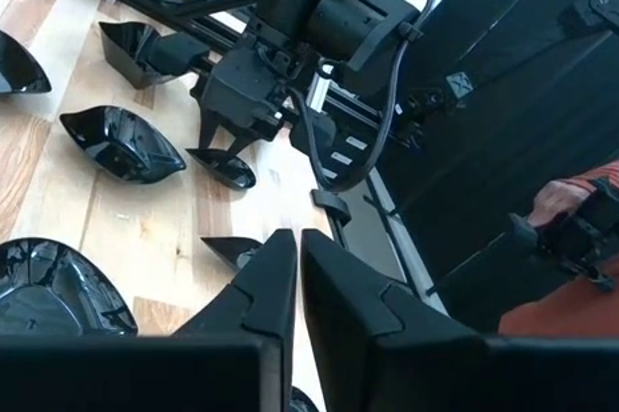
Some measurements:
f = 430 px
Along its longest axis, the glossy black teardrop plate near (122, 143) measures 91 mm.
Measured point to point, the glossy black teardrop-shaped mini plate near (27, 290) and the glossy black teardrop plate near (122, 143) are 153 mm apart.
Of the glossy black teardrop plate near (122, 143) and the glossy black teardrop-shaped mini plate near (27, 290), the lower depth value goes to the glossy black teardrop-shaped mini plate.
